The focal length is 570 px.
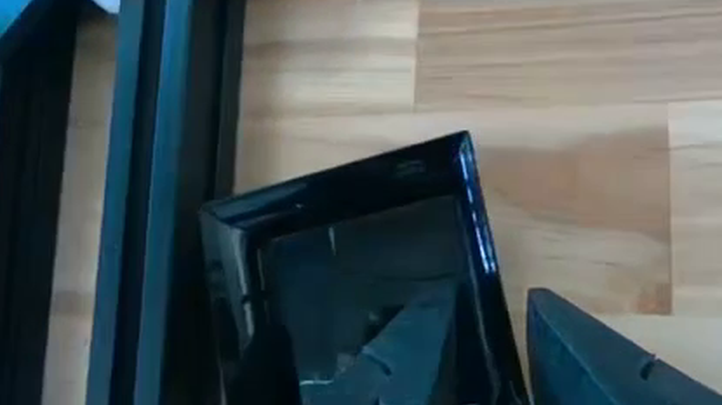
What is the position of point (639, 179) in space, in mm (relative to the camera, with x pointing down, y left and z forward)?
(-5, -57, 109)

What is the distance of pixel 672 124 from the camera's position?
10.7 cm

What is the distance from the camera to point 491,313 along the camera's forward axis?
10.6 centimetres

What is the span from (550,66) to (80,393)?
0.468 ft

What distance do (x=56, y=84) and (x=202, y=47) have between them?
55 mm

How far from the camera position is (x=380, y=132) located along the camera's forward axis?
13.3 cm

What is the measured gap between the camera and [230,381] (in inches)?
4.87

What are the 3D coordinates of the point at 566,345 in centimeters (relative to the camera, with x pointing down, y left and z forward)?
(2.0, -2.9, 7.7)

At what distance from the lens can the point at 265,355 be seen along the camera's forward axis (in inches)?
4.95

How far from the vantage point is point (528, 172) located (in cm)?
11.8

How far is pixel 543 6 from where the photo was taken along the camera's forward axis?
12.1 cm

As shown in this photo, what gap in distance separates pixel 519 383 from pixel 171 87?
0.319 ft

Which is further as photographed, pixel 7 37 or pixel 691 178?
pixel 7 37

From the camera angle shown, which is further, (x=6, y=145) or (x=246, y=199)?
(x=6, y=145)

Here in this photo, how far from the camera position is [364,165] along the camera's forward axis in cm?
11.3
